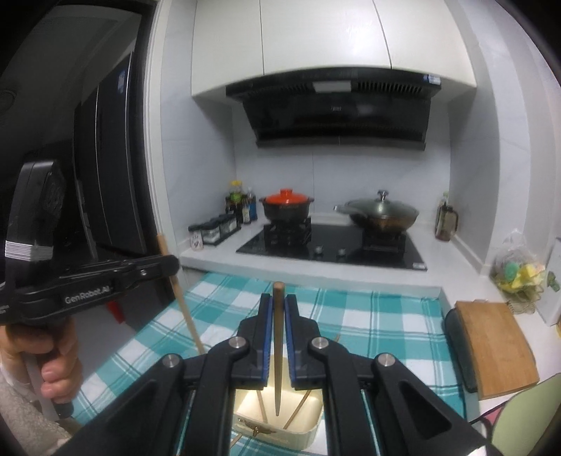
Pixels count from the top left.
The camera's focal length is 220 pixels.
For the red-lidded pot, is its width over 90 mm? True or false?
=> true
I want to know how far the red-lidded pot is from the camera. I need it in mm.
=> 889 mm
